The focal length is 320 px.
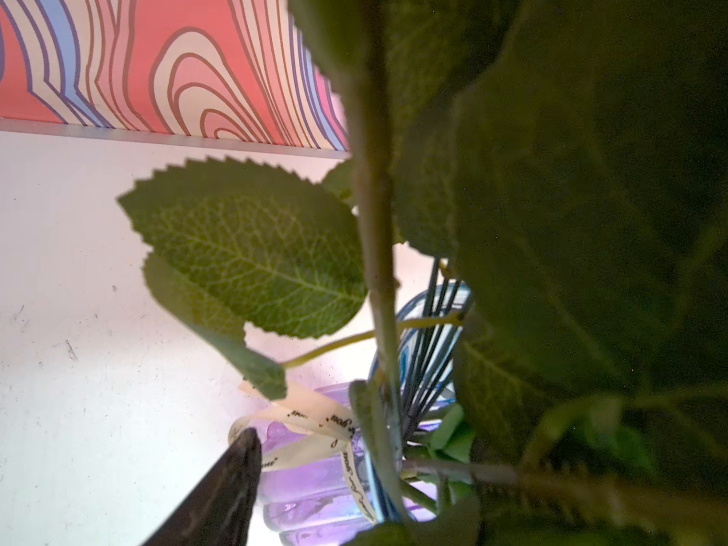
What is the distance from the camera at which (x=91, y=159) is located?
1.051 feet

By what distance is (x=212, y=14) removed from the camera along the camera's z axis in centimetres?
31.3

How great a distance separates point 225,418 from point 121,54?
0.343m

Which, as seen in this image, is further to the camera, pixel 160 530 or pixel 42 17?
pixel 42 17

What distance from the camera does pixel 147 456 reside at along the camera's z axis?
237mm

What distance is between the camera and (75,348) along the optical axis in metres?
0.248

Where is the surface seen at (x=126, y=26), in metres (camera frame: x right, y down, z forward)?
(-0.225, -0.218, 0.296)

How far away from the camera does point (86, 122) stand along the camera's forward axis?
35.0 cm

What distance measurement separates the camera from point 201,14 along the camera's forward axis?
0.309 m

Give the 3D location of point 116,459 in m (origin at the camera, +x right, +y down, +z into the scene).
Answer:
(-0.175, 0.124, 0.230)

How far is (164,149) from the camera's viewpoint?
36.0cm

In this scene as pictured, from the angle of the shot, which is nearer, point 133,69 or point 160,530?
point 160,530

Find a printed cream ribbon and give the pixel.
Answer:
(314, 413)

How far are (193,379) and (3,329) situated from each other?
13.6cm

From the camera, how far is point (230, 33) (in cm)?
33.2

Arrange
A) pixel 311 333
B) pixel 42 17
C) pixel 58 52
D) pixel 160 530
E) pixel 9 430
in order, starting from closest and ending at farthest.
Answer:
pixel 160 530 < pixel 311 333 < pixel 9 430 < pixel 42 17 < pixel 58 52

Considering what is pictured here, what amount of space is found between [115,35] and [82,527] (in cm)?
38.0

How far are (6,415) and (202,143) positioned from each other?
0.309 m
